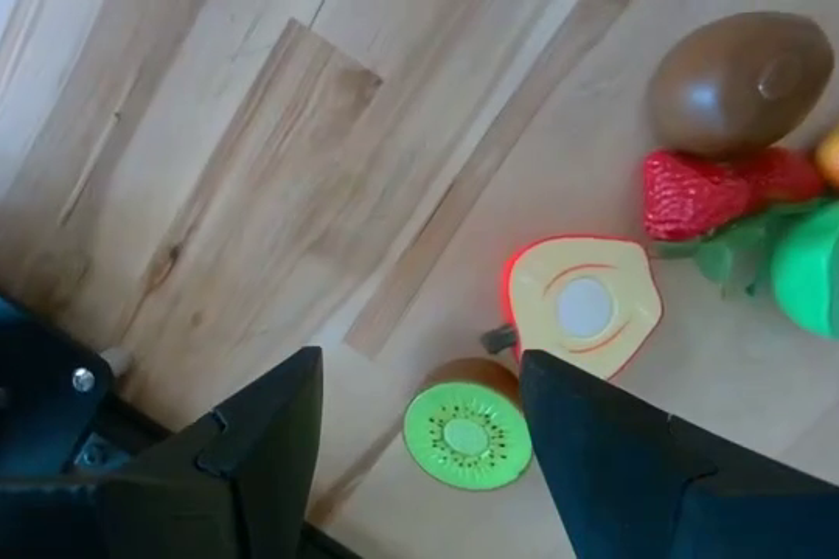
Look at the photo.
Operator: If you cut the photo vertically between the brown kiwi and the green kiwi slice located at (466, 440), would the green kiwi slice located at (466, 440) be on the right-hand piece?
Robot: No.
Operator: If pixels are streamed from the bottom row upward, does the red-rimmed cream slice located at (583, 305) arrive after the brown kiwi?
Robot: No.
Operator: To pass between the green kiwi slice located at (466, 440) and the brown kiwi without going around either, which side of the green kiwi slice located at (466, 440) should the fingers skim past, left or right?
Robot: Right.
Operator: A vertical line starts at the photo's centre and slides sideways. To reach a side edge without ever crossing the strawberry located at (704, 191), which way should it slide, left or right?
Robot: Left.
